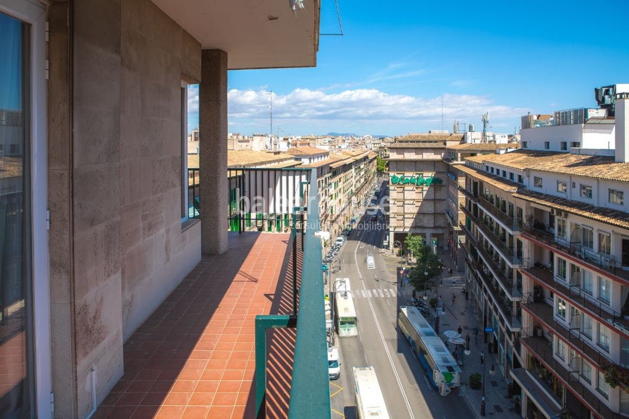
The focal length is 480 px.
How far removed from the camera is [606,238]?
17297 mm

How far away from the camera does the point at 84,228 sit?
324 centimetres

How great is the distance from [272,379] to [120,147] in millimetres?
2270

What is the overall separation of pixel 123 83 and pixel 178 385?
284 cm

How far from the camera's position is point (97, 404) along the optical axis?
3486 mm

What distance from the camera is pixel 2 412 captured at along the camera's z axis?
267 cm

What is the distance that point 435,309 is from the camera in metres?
36.5

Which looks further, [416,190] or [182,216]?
[416,190]

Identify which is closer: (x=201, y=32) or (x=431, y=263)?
(x=201, y=32)

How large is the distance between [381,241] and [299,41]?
187 feet

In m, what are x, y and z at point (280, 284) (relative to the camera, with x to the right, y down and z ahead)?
(-0.47, 1.03, 6.58)

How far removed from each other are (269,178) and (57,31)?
733 cm

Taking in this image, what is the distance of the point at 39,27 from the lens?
9.62 feet

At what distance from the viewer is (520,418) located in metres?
22.3

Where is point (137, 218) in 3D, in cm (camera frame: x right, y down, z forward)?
(-185, 10, 505)

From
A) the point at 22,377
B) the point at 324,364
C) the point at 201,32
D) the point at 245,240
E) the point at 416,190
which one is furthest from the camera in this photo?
the point at 416,190

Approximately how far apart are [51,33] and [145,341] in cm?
297

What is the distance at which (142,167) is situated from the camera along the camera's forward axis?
519cm

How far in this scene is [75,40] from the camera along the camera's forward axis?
3.08 meters

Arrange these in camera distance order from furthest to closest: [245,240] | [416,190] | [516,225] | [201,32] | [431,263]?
[416,190]
[431,263]
[516,225]
[245,240]
[201,32]

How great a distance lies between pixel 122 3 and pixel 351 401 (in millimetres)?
22546

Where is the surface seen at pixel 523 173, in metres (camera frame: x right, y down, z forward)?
(11.29, -1.97, 26.08)
